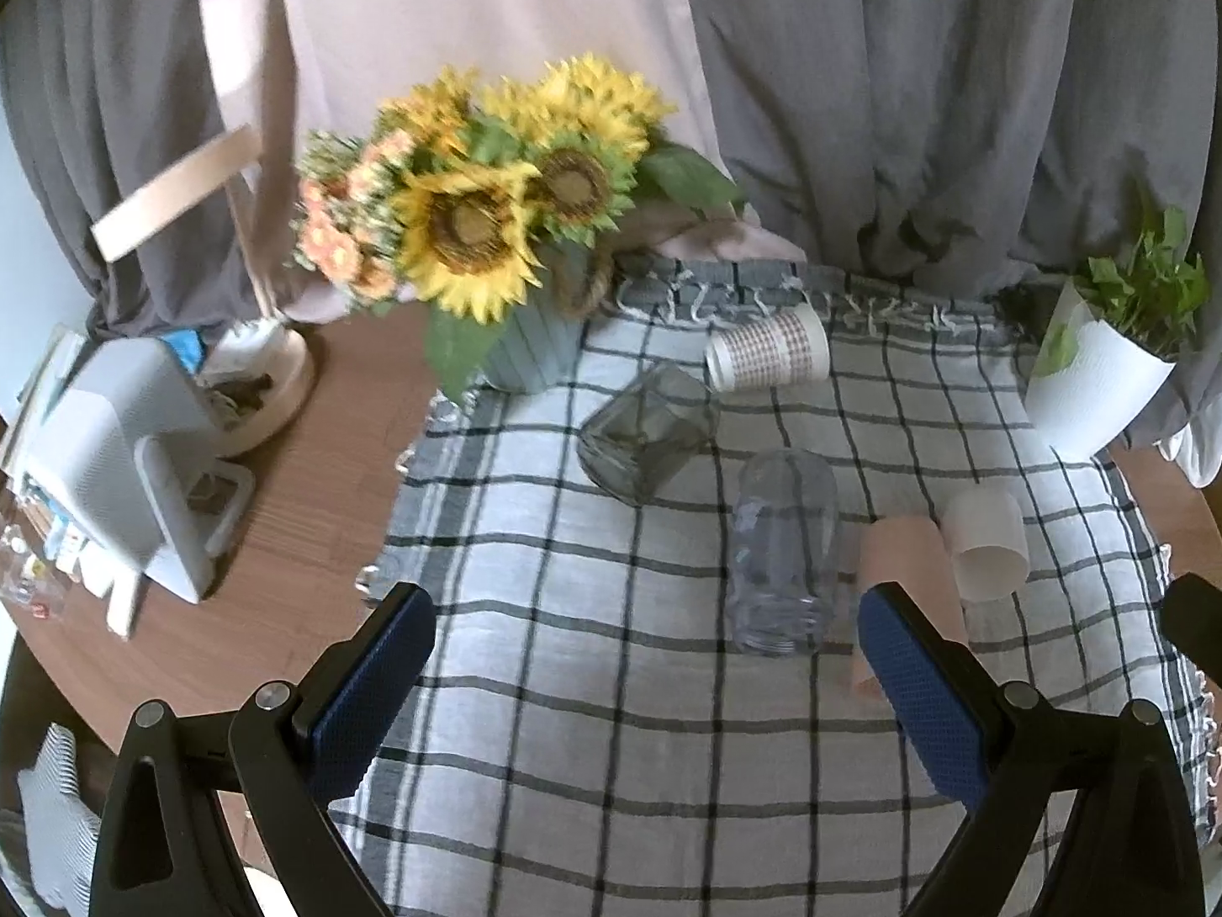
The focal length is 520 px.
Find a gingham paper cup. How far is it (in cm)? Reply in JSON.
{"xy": [785, 348], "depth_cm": 41.0}
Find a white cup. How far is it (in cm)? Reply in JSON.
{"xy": [981, 522], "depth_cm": 29.3}
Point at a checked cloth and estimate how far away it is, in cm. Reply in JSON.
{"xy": [589, 781], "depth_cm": 24.8}
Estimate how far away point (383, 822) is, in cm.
21.7
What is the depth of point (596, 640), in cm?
30.6
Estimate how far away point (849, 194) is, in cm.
42.7
